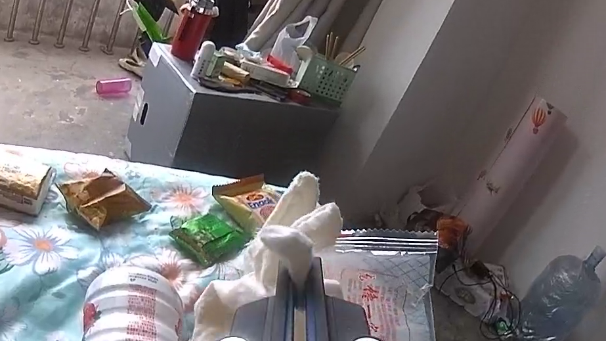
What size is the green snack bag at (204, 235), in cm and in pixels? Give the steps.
True span ≈ 5.8 cm
Opposite edges: (183, 221), (232, 254)
Span in the image = √((232 - 183)² + (254 - 221)²) = 59 px
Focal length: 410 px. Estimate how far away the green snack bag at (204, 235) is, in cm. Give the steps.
Distance = focal length × true span / span in the image = 410 × 5.8 / 59 = 40.3 cm
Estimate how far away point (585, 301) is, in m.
1.133
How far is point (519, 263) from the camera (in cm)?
152.9
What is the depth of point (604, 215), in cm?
126.4
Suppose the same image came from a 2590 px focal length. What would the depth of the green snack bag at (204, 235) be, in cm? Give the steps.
Distance = focal length × true span / span in the image = 2590 × 5.8 / 59 = 254.6 cm
